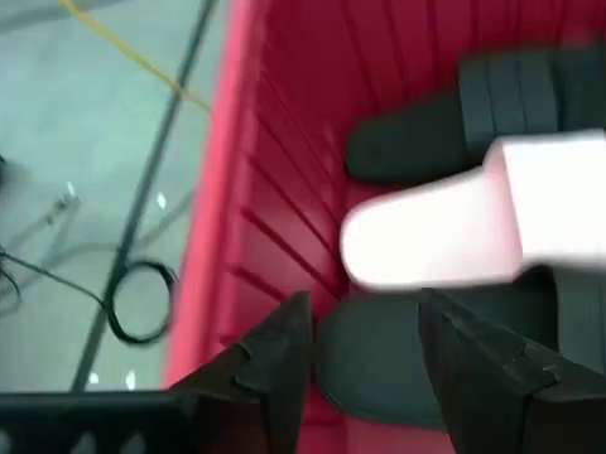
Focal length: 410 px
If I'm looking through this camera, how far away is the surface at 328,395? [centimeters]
22.4 cm.

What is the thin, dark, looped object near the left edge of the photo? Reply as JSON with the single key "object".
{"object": "cable"}

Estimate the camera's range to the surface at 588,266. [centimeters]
21.2 cm.

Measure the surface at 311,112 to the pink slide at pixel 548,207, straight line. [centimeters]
16.0 cm.

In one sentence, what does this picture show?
A dark two-fingered gripper reaches into a red plastic crate holding black slide sandals and a pinkish-white one, with cables lying on the pale floor outside.

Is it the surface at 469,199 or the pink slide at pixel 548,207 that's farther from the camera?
The surface at 469,199.

